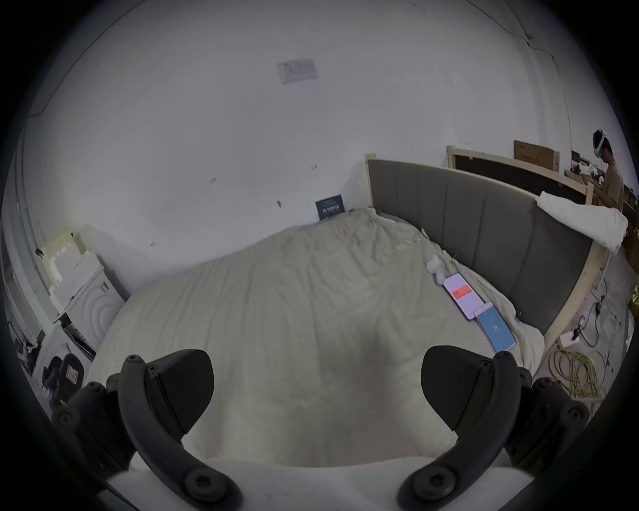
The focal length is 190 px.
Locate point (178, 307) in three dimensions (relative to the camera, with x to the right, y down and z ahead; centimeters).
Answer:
(-68.3, 24.9, 73.0)

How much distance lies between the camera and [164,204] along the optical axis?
36.25 inches

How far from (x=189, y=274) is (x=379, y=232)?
44.90 inches

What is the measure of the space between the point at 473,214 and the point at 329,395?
1.996 ft

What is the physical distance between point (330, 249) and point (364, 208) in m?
0.466

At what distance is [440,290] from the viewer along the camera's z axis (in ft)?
1.613

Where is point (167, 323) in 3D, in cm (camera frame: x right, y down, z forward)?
(-69.2, 30.8, 64.1)

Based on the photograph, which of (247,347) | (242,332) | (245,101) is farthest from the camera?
(245,101)

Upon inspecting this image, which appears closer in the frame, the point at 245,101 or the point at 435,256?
the point at 435,256

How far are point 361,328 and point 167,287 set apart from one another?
1183mm

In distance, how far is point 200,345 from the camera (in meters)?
0.521

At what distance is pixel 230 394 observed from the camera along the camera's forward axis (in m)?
0.372

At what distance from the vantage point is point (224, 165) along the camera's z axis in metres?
0.934

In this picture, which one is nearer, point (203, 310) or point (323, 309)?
point (323, 309)

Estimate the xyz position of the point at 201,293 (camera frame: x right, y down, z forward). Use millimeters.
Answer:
(-575, 184, 791)

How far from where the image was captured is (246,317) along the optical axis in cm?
60.0

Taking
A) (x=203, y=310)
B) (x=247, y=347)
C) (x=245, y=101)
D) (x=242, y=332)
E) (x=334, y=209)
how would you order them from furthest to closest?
(x=334, y=209) > (x=245, y=101) > (x=203, y=310) > (x=242, y=332) > (x=247, y=347)

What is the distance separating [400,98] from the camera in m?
0.924

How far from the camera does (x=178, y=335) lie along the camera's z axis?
1.877 ft

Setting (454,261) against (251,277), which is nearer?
(454,261)

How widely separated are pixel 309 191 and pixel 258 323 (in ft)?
2.787

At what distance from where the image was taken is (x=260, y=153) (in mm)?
958

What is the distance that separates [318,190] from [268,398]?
3.593 feet
